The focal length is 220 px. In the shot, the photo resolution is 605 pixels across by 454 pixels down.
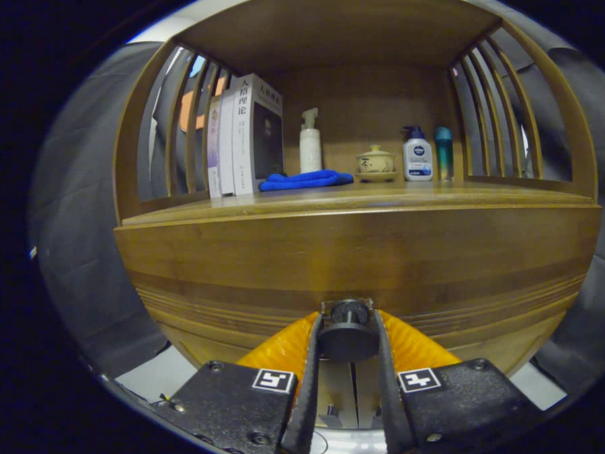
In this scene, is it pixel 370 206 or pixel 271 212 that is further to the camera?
pixel 271 212

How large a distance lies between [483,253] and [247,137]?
373mm

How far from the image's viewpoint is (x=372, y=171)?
1.223 feet

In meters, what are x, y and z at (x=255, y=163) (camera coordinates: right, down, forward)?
(-0.088, -0.125, 0.362)

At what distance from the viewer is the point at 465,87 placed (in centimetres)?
27.0

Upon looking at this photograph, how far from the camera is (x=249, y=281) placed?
16.4 cm

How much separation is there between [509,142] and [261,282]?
1.406 ft

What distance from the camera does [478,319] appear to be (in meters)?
0.12

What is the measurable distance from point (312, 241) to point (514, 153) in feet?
1.13

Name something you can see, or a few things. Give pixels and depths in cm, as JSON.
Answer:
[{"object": "round dark knob", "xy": [347, 337], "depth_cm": 10.3}, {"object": "lotion bottle", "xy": [417, 154], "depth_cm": 37.1}, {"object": "small lidded pot", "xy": [376, 163], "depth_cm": 36.5}, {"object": "blue cloth", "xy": [305, 179], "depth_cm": 34.7}, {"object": "white pump bottle", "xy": [310, 144], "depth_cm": 41.3}, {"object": "slim teal bottle", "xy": [444, 152], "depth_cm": 36.9}]

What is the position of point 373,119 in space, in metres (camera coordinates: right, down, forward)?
(0.142, -0.276, 0.404)

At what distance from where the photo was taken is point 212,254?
16.9cm

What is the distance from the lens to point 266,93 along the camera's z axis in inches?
14.25

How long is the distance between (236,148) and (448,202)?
34.1cm

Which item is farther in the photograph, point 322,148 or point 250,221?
point 322,148

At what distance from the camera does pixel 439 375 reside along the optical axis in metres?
0.05

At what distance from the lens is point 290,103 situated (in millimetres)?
439

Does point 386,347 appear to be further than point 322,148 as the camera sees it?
No
